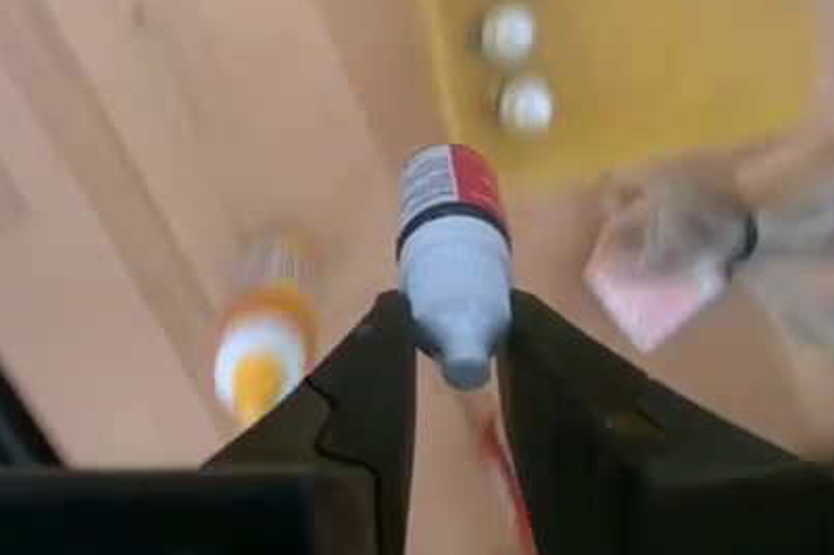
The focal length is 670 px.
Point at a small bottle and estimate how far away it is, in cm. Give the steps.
Location: (270, 320)
Edges: (223, 320), (315, 336)
Size in pixels = sqrt((315 - 223)**2 + (336 - 320)**2) = 93 px
Physical size ~ 2.9 cm
Distance = focal length * physical size / size in pixels = 670 * 2.9 / 93 = 20.9 cm
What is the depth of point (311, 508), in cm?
3.3
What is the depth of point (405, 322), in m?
0.088
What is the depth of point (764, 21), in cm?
28.3
